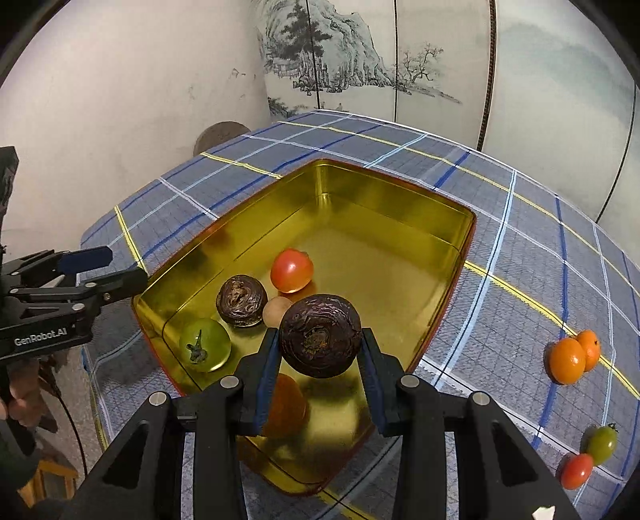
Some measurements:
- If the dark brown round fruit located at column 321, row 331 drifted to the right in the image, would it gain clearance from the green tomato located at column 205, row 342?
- Yes
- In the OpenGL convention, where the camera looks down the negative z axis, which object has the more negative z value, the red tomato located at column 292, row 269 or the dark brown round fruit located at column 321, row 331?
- The red tomato
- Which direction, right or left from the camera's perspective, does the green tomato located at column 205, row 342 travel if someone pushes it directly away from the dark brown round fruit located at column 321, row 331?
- Left
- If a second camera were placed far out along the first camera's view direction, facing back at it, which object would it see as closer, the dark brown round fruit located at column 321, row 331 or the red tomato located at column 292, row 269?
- The red tomato
